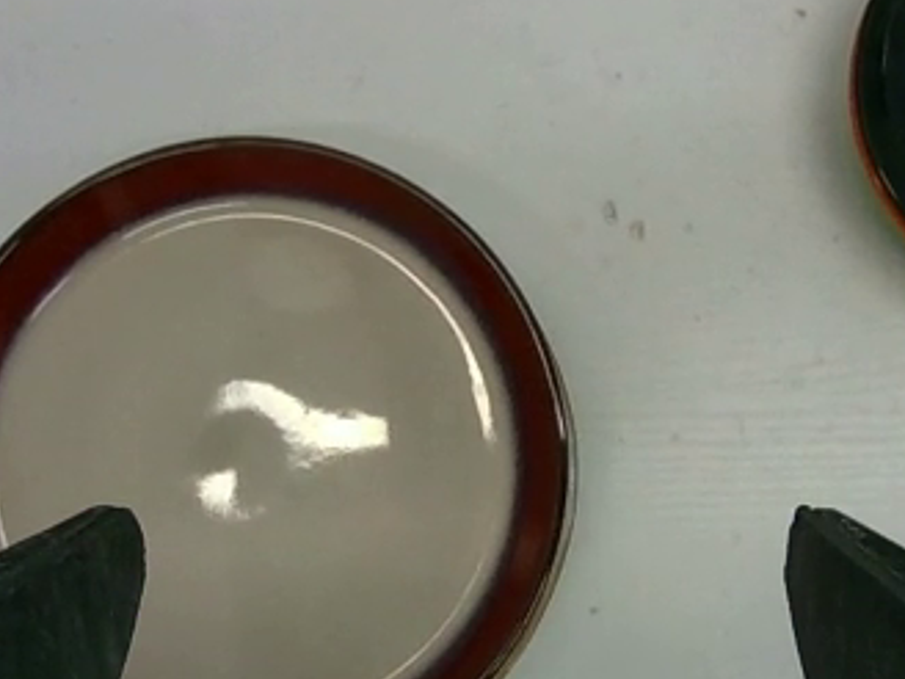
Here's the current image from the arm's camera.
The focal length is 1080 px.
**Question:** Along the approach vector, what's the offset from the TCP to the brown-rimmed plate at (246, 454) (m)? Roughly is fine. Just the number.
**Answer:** 0.13

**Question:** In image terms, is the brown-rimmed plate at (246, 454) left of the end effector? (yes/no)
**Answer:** Yes.

